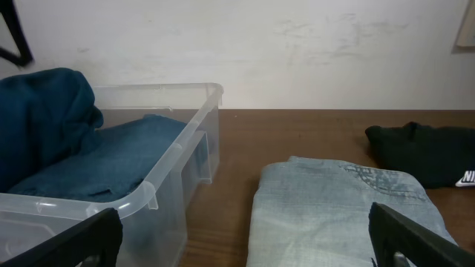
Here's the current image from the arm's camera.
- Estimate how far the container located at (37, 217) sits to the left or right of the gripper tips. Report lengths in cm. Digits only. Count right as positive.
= -16.2
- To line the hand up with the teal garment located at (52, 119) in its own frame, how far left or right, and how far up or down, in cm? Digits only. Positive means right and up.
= (-26.2, -5.2)
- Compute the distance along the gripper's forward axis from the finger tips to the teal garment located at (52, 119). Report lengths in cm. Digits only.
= 24.3
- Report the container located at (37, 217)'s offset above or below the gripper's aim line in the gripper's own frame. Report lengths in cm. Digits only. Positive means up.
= -7.3
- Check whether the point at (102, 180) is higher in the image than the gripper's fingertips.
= yes
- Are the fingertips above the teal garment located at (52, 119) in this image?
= no
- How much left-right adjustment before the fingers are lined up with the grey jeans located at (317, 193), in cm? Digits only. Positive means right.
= 9.2
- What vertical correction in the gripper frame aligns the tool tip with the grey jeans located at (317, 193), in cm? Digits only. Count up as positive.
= -10.6
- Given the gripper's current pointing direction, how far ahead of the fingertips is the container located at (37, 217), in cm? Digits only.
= 7.5
